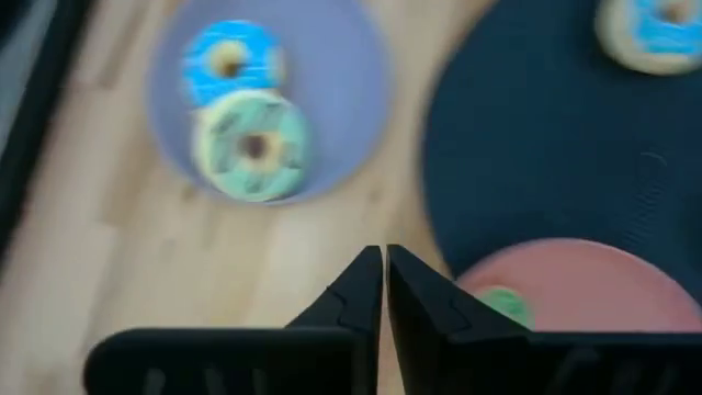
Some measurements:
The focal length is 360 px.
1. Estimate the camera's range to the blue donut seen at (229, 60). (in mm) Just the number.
278
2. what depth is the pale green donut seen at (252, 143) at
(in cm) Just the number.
26.1
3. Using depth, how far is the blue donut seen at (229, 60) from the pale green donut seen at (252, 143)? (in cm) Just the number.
7.4
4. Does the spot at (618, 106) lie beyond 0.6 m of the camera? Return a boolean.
False
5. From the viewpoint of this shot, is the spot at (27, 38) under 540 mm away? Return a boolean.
True
